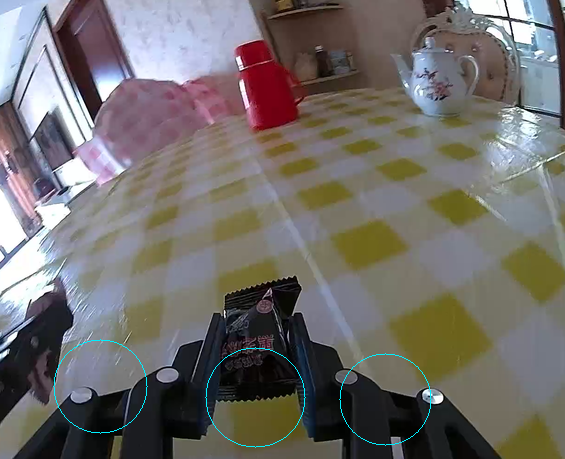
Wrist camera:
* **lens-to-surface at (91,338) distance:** 22.5 cm
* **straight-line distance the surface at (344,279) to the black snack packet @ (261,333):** 13.1 cm
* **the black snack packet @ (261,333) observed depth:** 10.0 cm
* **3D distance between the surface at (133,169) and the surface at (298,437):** 89.7 cm
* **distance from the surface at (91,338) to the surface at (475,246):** 37.1 cm
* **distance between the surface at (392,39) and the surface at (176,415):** 154.2 cm
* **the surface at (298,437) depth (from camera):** 12.5 cm
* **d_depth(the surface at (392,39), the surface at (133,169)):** 28.3 cm
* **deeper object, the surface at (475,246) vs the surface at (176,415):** the surface at (475,246)
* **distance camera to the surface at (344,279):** 21.9 cm
